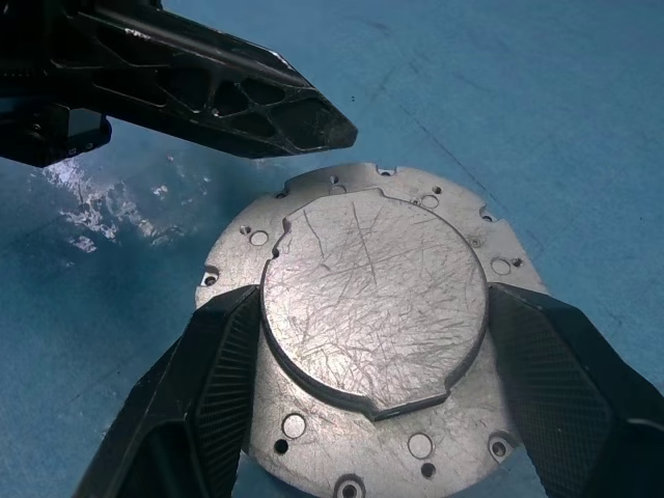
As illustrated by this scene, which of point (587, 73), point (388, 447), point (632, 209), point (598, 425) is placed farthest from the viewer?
point (587, 73)

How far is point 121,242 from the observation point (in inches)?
6.45

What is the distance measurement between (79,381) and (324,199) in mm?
101

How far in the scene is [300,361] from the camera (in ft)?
0.295

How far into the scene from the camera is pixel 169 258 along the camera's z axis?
161 mm

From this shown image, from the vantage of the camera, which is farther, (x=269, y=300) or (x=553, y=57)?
(x=553, y=57)

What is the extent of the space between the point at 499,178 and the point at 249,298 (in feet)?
0.495

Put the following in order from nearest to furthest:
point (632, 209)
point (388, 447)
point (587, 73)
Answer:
point (388, 447), point (632, 209), point (587, 73)

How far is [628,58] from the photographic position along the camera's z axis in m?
0.264

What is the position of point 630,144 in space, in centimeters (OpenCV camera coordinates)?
(16.2, -5.7, 21.7)

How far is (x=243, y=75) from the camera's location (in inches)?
3.81

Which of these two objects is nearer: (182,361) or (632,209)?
(182,361)

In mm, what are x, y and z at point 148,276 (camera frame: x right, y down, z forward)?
(-68, 10, 156)

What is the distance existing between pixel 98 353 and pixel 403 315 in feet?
0.350

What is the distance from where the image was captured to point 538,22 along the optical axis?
0.911 feet

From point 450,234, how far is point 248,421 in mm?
68

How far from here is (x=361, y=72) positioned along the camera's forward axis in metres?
0.234

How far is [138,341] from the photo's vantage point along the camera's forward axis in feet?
0.466

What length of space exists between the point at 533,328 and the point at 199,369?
6.3 cm

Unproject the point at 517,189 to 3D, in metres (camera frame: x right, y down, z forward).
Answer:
(0.091, -0.029, 0.195)

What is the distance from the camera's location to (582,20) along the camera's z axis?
0.934ft

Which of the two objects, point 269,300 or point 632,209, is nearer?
point 269,300

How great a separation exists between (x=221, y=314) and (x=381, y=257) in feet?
0.142
